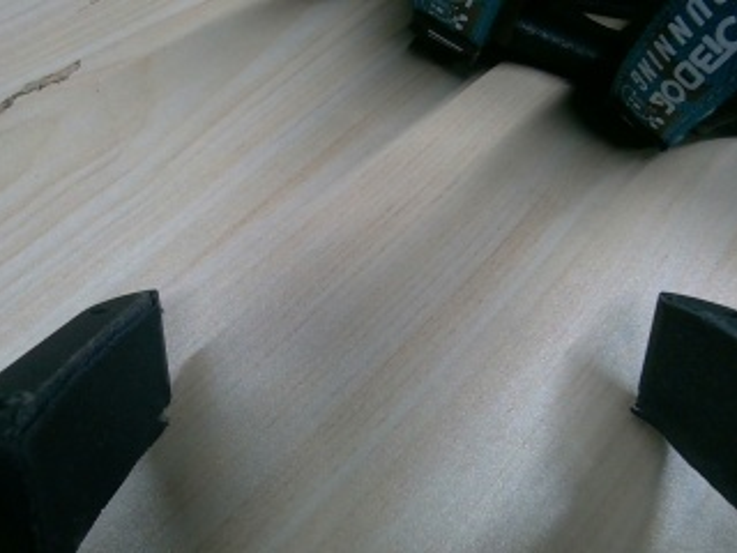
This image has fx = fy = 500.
Hey, which is nearer the camera, the surface at (330, 415) or the surface at (26, 26)? Use a full sentence.

The surface at (330, 415) and the surface at (26, 26) differ in depth, and the closer of them is the surface at (330, 415).

Hey, which is nearer the camera, the surface at (84, 501) or the surface at (35, 266)? Use a full sentence.

The surface at (84, 501) and the surface at (35, 266) differ in depth, and the closer of them is the surface at (84, 501).

Hey, which is nearer the camera, the surface at (565, 337) or the surface at (10, 91)? Use a full sentence.

The surface at (565, 337) and the surface at (10, 91) differ in depth, and the closer of them is the surface at (565, 337).

what is distance of the surface at (602, 187) to the camera
Use a full sentence.

In this image, the depth of the surface at (602, 187) is roughly 129 millimetres.

